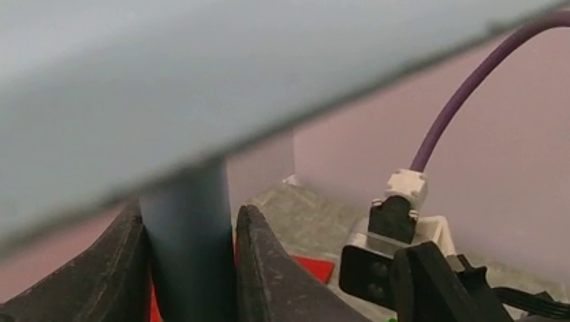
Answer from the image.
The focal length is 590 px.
Going straight from the surface at <278, 11> to the surface at <336, 33> covers 0.4 inches.
From the lens, the surface at <243, 51> is about 3.9 inches away.
The camera is separated from the surface at <546, 193> by 28.0 inches.
In terms of distance to the camera, between the surface at <465, 137> and the surface at <114, 254> the larger belongs to the surface at <465, 137>.
As the crow flies, the surface at <114, 254> to the surface at <243, 51> is 1.7 inches.
The depth at the surface at <336, 33> is 4.2 inches.
The range from the camera to the surface at <278, 11> is 4.1 inches.
